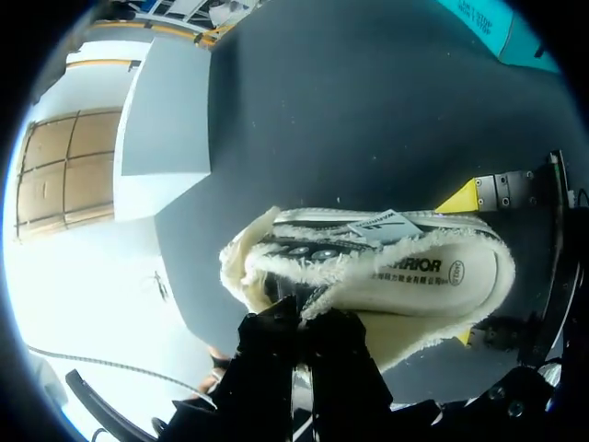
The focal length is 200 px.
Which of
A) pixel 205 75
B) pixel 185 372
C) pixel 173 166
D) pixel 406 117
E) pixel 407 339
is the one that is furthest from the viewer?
pixel 185 372

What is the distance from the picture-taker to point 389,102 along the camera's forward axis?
5.01 inches

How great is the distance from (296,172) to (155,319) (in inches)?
58.05

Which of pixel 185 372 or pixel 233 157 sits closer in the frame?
pixel 233 157

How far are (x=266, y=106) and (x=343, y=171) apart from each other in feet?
0.41

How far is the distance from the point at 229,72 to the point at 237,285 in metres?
0.31

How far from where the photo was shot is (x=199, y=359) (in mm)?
1185

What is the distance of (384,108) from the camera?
0.13 meters

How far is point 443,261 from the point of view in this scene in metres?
0.11

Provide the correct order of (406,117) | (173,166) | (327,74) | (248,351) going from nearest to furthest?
(248,351)
(406,117)
(327,74)
(173,166)

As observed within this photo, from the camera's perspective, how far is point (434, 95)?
0.340ft

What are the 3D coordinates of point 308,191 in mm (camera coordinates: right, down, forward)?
(8, -35, 185)

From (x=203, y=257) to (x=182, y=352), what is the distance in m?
1.42

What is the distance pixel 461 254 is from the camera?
3.90 inches

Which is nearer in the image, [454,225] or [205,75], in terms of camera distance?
[454,225]

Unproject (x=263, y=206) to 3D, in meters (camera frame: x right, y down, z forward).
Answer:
(-0.042, -0.023, 0.218)

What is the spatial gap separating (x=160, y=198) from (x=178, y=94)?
0.659ft

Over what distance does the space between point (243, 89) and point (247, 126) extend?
63 millimetres

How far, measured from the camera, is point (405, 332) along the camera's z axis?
0.332 ft

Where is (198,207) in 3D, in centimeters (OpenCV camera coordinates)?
(-17.6, -3.3, 30.1)

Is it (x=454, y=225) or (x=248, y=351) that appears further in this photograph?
(x=454, y=225)

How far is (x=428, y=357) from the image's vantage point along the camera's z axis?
0.14 metres

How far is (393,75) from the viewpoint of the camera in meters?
0.12
